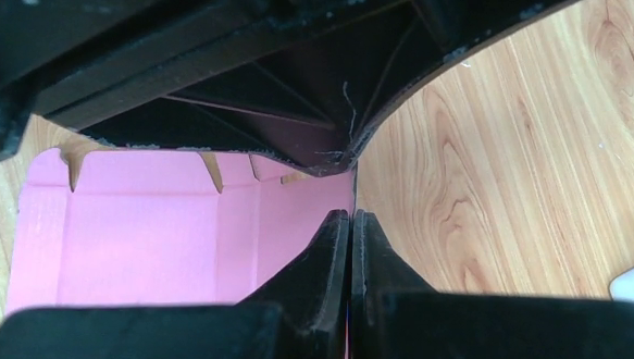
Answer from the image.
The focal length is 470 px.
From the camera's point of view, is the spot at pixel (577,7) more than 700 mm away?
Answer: nope
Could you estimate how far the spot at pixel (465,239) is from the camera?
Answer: about 303 mm
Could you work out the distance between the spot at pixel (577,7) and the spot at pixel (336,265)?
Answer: about 352 mm
